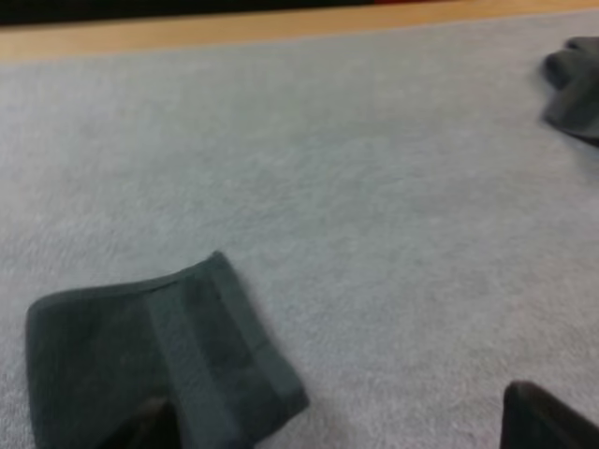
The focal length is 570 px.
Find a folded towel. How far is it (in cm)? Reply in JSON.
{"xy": [160, 355], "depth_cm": 37.2}
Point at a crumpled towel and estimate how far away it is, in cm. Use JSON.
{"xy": [573, 84], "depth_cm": 52.3}
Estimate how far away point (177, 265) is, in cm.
41.2
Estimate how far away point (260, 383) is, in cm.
37.5
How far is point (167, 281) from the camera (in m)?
0.399
